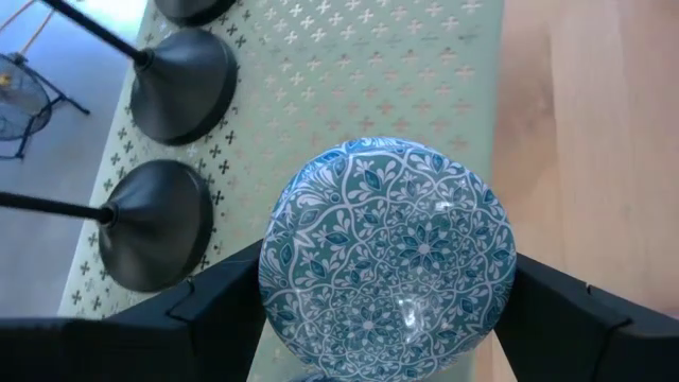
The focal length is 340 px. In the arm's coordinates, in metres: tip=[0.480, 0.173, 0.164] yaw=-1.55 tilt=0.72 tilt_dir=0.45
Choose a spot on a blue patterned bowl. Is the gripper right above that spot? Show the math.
Blue patterned bowl: at (387, 258)
Going straight down, the gripper lands at: (374, 254)
Gap right in the picture: about 0.011 m
Gap up in the picture: about -0.004 m
Picture right, in the arm's axes = (cos(yaw), sin(yaw)) = (cos(-1.55), sin(-1.55)) = (0.021, -1.000)
Picture up, in the arm's axes = (-sin(yaw), cos(yaw)) = (1.000, 0.021)
Move = gap right * picture right + gap up * picture up = 0.011 * (0.021, -1.000) + (-0.004) * (1.000, 0.021) = (-0.004, -0.011) m
Target = tip + move = (0.480, 0.173) + (-0.004, -0.011) = (0.476, 0.162) m
Length of the move = sqrt((-0.004)^2 + (-0.011)^2) = 0.012 m
Lined up (within 0.02 m)? 0.012 < 0.02, so yes
